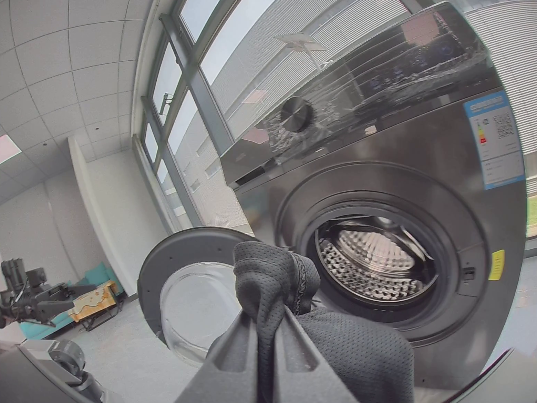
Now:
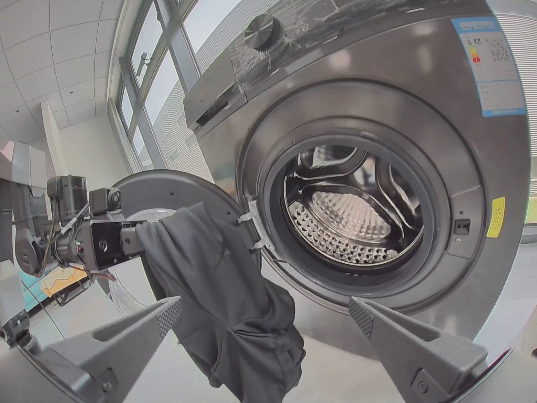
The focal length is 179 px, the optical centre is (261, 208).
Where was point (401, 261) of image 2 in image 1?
[421, 298]
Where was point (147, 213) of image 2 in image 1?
[198, 266]
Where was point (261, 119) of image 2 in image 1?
[297, 188]
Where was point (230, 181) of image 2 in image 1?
[268, 232]
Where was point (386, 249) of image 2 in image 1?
[411, 280]
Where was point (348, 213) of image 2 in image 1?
[373, 247]
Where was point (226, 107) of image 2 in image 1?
[263, 174]
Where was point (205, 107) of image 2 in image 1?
[243, 171]
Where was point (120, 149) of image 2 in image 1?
[145, 180]
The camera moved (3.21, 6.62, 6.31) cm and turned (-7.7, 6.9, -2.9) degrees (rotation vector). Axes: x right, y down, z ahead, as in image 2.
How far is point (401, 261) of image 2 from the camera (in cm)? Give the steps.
Same point in image 1: (421, 298)
Lens distortion: too large to triangulate
Depth ~ 28.3 cm
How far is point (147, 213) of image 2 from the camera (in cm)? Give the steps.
Same point in image 1: (198, 266)
Lens distortion: too large to triangulate
Depth ~ 35.0 cm
